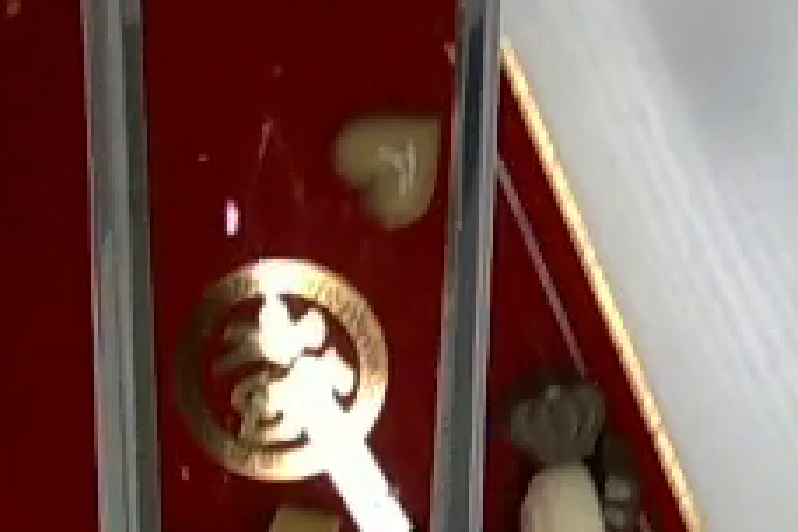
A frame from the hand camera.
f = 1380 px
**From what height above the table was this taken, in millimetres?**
353 millimeters

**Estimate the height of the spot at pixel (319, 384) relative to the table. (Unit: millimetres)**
0 millimeters

